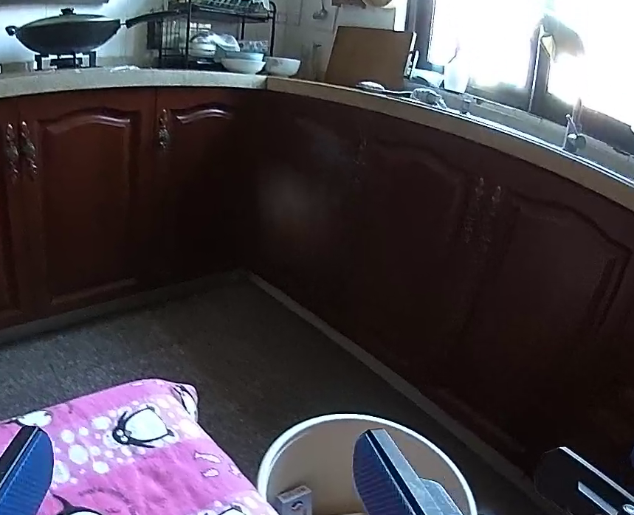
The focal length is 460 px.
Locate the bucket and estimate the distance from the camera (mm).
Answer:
(275,465), 488 mm

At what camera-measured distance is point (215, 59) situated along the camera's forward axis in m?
1.637

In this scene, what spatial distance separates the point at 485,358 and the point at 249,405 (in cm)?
64.6

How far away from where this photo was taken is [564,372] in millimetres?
947

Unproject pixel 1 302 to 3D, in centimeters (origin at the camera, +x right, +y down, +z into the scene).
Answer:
(-89.6, 11.0, 107.7)

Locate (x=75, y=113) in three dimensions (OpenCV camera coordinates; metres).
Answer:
(-0.616, -0.410, 1.055)

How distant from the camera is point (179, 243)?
1489 mm

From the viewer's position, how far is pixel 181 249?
4.935ft

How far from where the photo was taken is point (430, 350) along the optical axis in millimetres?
1227

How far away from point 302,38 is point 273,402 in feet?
5.431

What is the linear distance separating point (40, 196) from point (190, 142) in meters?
0.498

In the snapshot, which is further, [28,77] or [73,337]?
[73,337]

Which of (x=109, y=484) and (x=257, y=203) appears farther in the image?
(x=257, y=203)

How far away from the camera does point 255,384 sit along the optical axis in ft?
4.157

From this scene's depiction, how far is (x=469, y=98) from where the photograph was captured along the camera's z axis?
1543mm

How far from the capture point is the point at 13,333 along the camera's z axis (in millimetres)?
1142

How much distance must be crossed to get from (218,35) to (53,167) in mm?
942

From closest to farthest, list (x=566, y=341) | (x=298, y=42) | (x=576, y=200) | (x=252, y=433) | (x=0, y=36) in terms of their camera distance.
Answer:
(x=576, y=200) → (x=566, y=341) → (x=252, y=433) → (x=0, y=36) → (x=298, y=42)
